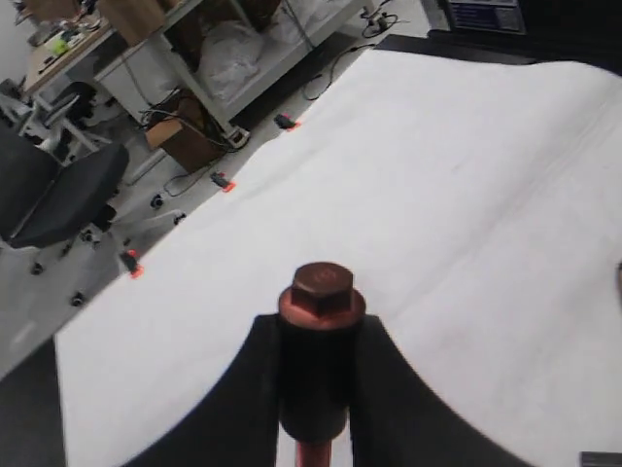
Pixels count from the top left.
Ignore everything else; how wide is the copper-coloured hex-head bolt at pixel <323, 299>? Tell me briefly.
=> Just about 1.8 centimeters.
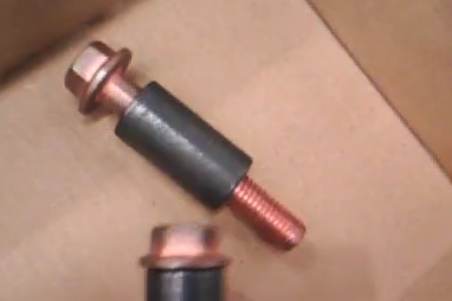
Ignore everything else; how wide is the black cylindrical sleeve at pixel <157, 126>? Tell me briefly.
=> Just about 1.6 centimeters.
